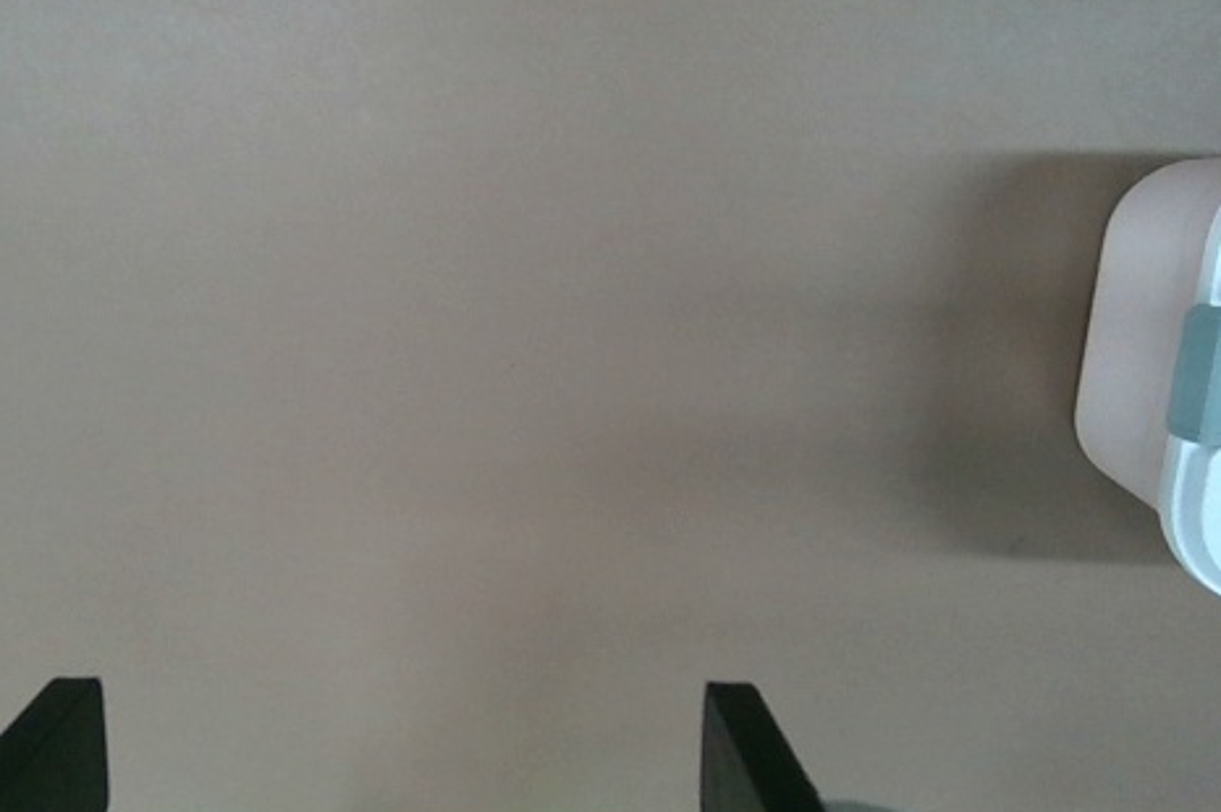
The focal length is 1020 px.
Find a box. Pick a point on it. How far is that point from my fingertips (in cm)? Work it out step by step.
Where the fingertips would meet: pixel (403, 738), depth: about 16.4 cm
Box: pixel (1219, 370), depth: about 46.4 cm
Ahead = object depth - fingertip depth = 46.4 - 16.4 = 30.0 cm
Right of the fingertips: about 35.8 cm
Down from the fingertips: about -5.5 cm
Distance = sqrt(ahead^2 + right^2 + down^2) = sqrt(30.0^2 + 35.8^2 + (-5.5)^2) = 47.0 cm
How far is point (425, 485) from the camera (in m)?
0.654
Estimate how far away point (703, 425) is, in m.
0.640
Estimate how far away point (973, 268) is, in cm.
61.4
